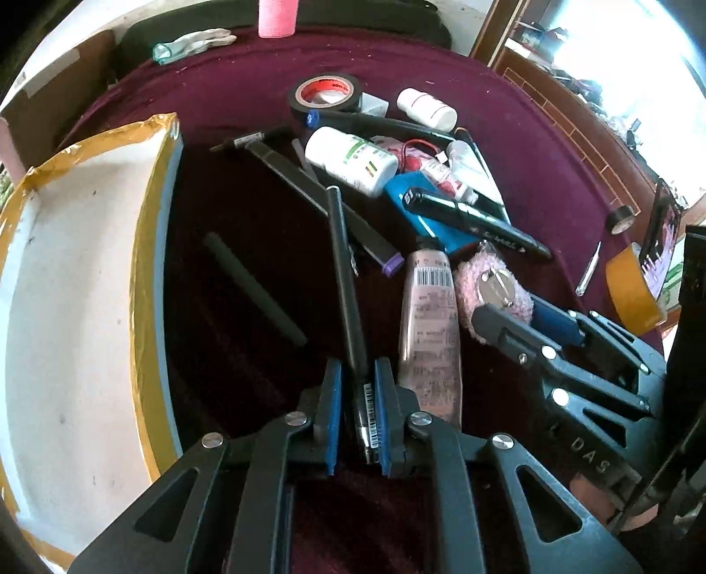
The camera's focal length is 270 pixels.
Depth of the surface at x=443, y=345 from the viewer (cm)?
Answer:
13.0
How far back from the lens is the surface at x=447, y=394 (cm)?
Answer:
12.1
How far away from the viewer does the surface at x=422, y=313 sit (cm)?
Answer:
13.5
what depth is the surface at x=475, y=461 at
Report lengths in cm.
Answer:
6.3
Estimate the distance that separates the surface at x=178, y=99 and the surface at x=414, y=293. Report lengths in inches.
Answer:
11.6
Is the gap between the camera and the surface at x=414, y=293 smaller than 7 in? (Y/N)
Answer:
Y
